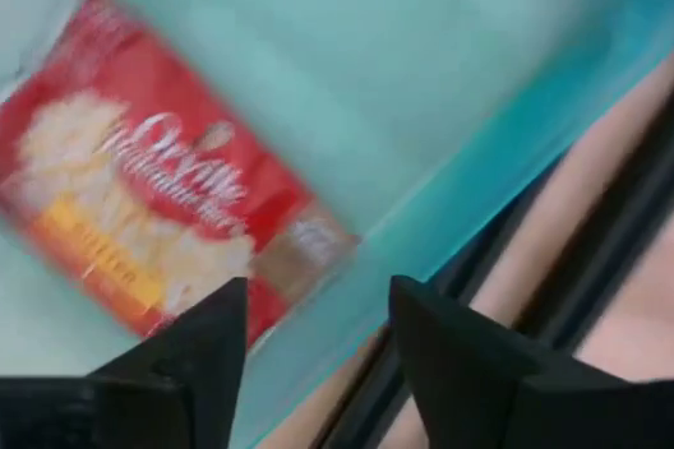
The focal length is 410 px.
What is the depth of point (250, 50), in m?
0.194
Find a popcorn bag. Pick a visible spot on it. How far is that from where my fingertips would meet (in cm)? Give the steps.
Where the fingertips would meet: at (318, 291), depth ≈ 10.9 cm
Popcorn bag: at (138, 183), depth ≈ 19.0 cm
Ahead = object depth - fingertip depth = 19.0 - 10.9 = 8.1 cm
Right of the fingertips ≈ -7.5 cm
Down from the fingertips ≈ -3.6 cm
Distance = √(ahead² + right² + down²) = √(8.1² + (-7.5)² + (-3.6)²) = 11.6 cm
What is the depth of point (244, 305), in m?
0.093
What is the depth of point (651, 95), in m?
0.197
